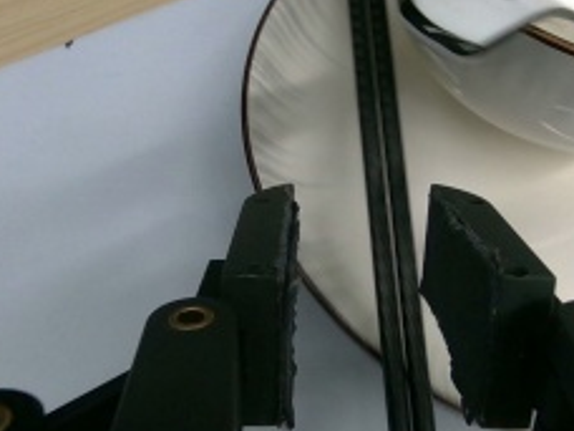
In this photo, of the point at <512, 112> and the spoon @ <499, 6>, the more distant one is the point at <512, 112>.
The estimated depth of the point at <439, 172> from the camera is 0.17 m.
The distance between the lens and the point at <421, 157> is 0.17 m.
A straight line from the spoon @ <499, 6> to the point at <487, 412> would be 0.07 m long.
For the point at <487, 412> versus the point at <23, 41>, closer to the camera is the point at <487, 412>.
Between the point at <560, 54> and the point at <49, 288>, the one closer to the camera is the point at <560, 54>.
